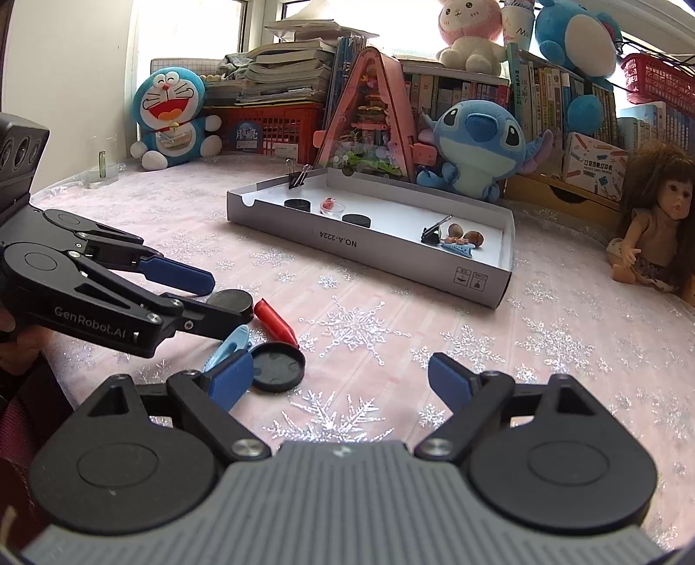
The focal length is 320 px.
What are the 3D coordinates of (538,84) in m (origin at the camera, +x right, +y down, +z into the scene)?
(0.365, -0.362, 0.448)

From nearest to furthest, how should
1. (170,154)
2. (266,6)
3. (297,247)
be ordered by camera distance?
(297,247)
(170,154)
(266,6)

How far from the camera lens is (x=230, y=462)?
5.3 centimetres

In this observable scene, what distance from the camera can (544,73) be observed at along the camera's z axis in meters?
0.428

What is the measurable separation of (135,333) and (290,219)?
0.205m

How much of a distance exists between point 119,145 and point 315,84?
18.11 inches

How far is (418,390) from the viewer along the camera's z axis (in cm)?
17.0

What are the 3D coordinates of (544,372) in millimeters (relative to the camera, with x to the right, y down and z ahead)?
(136, 65, 182)

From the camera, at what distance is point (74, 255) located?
0.405 feet

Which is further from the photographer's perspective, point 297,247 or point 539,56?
point 539,56

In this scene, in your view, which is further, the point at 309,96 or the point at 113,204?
the point at 309,96

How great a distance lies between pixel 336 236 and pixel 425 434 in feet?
0.619

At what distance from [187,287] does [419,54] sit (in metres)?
0.759

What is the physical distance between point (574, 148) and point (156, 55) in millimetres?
939

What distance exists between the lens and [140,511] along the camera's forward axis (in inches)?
1.32

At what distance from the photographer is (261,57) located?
0.566 m

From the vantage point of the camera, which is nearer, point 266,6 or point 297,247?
point 297,247

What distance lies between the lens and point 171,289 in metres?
0.229

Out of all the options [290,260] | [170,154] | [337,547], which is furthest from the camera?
[170,154]

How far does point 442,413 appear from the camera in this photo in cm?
15.6

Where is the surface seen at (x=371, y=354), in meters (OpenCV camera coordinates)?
(0.016, 0.047, 0.192)

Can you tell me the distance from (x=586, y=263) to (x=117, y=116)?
925mm

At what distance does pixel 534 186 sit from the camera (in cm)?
47.1
